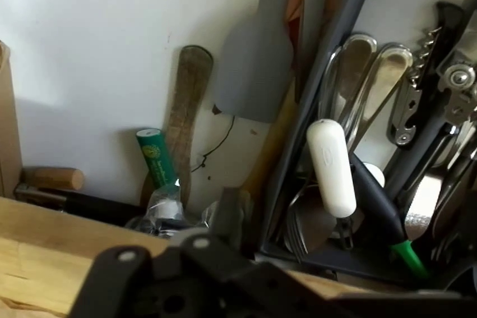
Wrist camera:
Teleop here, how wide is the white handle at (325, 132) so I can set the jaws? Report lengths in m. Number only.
0.028
